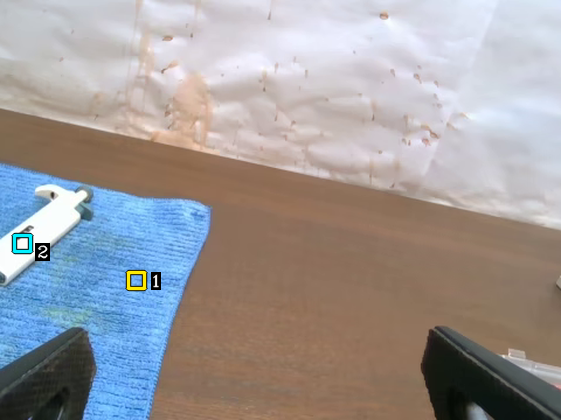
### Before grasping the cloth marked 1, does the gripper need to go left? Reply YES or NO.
YES

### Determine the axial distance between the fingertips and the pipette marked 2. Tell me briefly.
Still 0.189 m.

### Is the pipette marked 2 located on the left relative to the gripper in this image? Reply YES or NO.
YES

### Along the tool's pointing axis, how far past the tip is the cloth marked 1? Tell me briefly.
Around 0.196 m to go.

